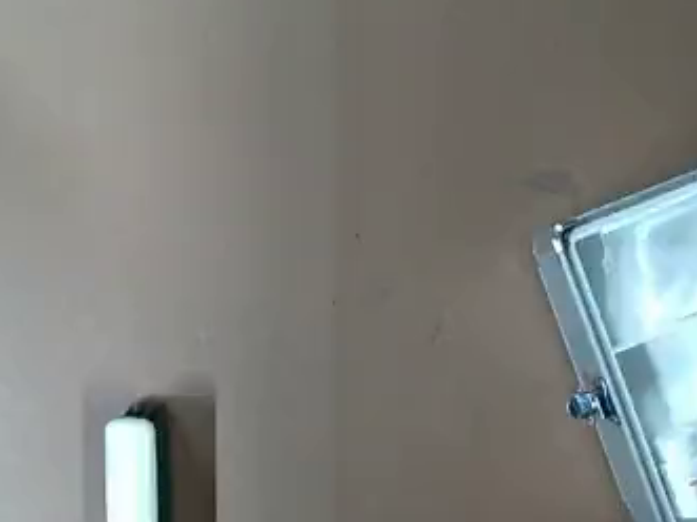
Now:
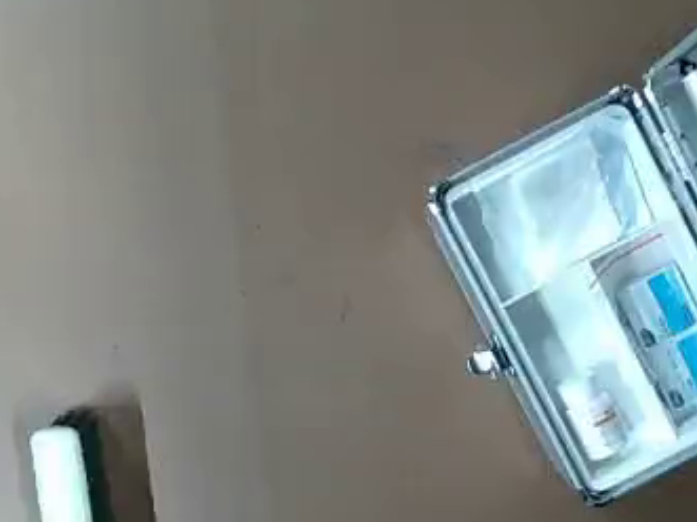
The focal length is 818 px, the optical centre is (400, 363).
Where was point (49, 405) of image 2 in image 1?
[123, 392]
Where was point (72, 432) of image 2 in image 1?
[148, 425]
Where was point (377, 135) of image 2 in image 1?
[490, 158]
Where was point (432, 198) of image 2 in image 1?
[557, 236]
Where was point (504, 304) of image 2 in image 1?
[615, 350]
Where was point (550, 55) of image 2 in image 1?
[675, 98]
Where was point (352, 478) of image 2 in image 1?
[422, 502]
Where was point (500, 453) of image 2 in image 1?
[574, 494]
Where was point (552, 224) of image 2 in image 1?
[671, 275]
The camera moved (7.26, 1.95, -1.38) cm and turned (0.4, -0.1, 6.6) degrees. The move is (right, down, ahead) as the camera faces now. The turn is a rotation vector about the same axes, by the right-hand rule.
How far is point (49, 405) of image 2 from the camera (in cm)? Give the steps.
Same point in image 1: (123, 392)
Lens distortion: small
Without the rotation = (123, 392) rotated by (-0.4, 0.1, -6.6) degrees = (130, 429)
Disparity in x = 130 - 49 = 81 px
Pixels from centre = 130 - 400 = -270 px
Depth = (focal length * move right - pixels from centre * move ahead) / disparity = (818 * 7.26 - (-270) * (-1.38)) / 81 = (5938.68 - 372.6) / 81 = 5566.08 / 81 = 68.7 cm
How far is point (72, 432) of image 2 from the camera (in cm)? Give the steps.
Same point in image 1: (148, 425)
Lens distortion: small
Without the rotation = (148, 425) rotated by (-0.4, 0.1, -6.6) degrees = (159, 459)
Disparity in x = 159 - 72 = 87 px
Pixels from centre = 159 - 400 = -241 px
Depth = (focal length * move right - pixels from centre * move ahead) / disparity = (818 * 7.26 - (-241) * (-1.38)) / 87 = (5938.68 - 332.58) / 87 = 5606.1 / 87 = 64.4 cm
